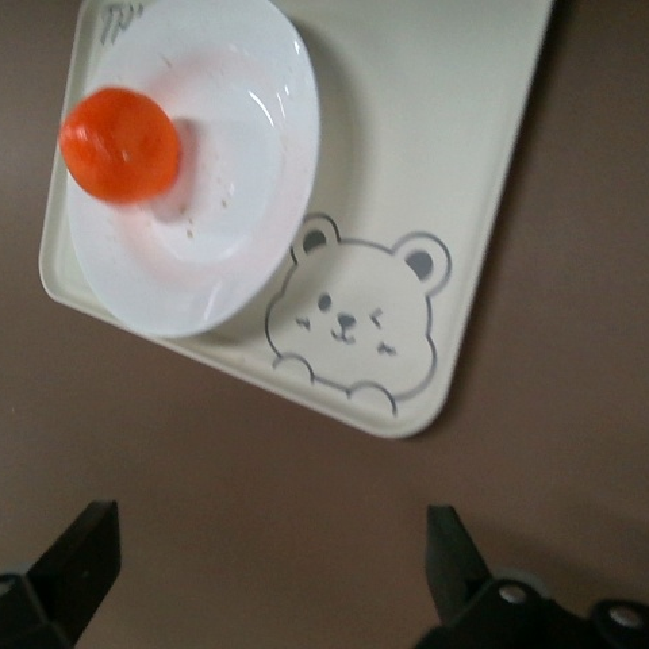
- The orange at <116, 135> width? I need it in cm.
- Approx. 7.2 cm
- Please compare the tray at <352, 331> and the plate at <175, 262> and say which is nearer to the camera.
- The tray
- distance camera the orange at <116, 135>
I need it in cm.
- Approx. 32.8 cm
